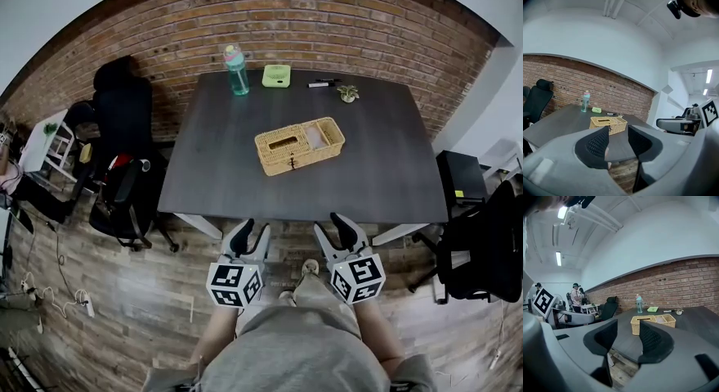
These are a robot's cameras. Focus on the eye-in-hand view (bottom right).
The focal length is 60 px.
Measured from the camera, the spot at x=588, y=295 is 3.167 meters away.
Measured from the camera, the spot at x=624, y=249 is 0.999 meters away.
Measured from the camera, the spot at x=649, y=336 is 0.069 meters away.
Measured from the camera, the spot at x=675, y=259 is 0.473 meters away.
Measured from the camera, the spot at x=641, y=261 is 0.794 meters away.
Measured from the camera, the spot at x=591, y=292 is 2.744 meters away.
